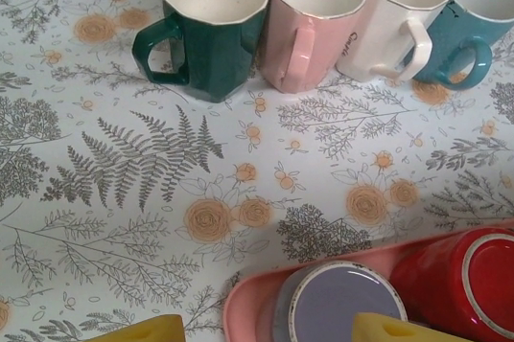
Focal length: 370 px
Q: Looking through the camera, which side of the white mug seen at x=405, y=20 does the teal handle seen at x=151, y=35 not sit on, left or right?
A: Right
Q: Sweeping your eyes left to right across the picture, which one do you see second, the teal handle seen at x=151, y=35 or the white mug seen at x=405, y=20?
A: The white mug
